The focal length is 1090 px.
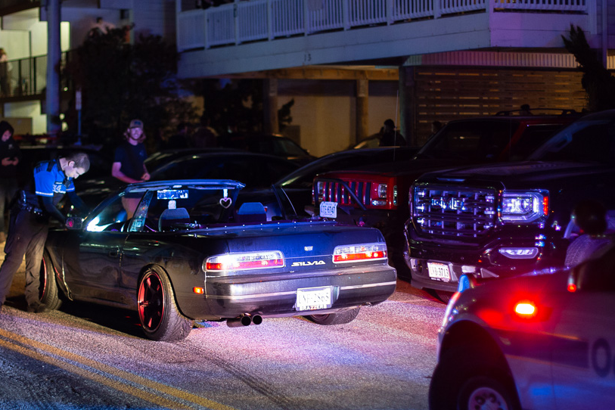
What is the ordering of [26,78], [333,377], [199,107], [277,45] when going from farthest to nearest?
[26,78]
[199,107]
[277,45]
[333,377]

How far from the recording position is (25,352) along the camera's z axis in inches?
347

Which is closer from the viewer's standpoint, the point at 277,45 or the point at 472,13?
the point at 472,13

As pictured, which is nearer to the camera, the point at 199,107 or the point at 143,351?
the point at 143,351

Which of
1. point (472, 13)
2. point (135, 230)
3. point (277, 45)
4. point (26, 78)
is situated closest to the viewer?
point (135, 230)

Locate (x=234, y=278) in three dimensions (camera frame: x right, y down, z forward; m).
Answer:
(-0.58, 0.59, 8.68)

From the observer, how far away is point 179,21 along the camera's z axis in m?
27.4

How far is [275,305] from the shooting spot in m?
8.85

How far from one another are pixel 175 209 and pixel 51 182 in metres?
1.58

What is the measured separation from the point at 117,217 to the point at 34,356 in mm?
2222

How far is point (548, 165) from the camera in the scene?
1049 cm

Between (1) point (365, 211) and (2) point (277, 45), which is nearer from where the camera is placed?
(1) point (365, 211)

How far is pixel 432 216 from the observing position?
422 inches

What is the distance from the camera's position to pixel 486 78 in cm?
2309

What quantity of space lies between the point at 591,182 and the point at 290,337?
120 inches

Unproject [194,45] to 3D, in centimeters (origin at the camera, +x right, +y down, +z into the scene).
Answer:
(-278, -395, 2683)

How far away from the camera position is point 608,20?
19.4 metres

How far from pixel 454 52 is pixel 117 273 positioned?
12.7 meters

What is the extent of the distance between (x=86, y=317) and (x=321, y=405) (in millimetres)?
4183

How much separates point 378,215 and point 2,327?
4.71 metres

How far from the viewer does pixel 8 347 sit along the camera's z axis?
29.5ft

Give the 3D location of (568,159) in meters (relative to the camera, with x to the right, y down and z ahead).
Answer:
(2.55, -0.44, 10.81)

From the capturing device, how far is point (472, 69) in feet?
74.9
